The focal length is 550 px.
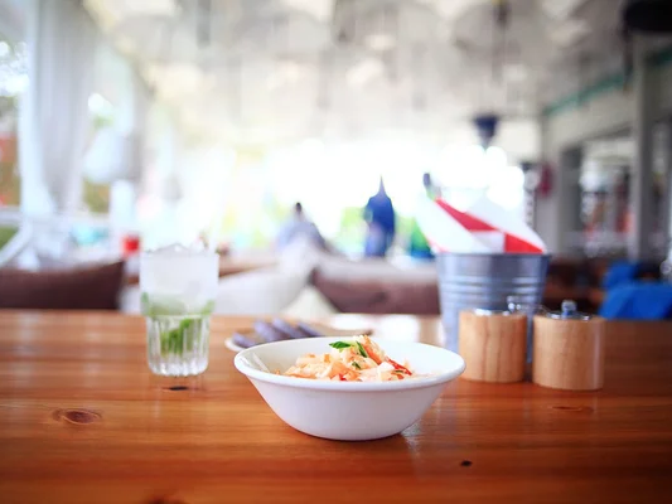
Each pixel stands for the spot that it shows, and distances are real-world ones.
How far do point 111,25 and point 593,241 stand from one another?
795 centimetres

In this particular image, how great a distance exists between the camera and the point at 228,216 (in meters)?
13.7

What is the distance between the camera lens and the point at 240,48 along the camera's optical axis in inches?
281

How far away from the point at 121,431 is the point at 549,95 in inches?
404

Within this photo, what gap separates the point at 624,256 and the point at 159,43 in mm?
7038

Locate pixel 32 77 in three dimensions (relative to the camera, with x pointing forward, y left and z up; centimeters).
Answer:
(385, 214, 123)

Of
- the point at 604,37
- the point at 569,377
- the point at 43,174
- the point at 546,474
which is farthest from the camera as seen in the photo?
the point at 604,37

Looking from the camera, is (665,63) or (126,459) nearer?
(126,459)

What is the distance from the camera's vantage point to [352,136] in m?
12.3

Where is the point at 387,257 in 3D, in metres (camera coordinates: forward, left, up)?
(4.65, -0.44, -0.05)

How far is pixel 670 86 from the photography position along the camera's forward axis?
6.82 metres

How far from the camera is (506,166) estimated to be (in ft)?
39.4

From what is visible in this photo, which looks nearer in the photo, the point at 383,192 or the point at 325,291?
the point at 325,291

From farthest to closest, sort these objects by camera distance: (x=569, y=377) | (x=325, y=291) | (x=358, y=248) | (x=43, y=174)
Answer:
(x=358, y=248)
(x=43, y=174)
(x=325, y=291)
(x=569, y=377)

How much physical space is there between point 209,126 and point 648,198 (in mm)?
8032

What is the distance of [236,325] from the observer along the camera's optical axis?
131 centimetres

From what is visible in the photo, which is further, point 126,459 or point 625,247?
point 625,247

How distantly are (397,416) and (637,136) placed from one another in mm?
7890

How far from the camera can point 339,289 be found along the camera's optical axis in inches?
86.4

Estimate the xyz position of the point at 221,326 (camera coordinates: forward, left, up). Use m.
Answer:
(1.29, 0.27, -0.18)

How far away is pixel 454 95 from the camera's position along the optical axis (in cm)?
921

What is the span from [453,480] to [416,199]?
1.82 ft

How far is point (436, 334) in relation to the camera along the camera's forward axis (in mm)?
1200
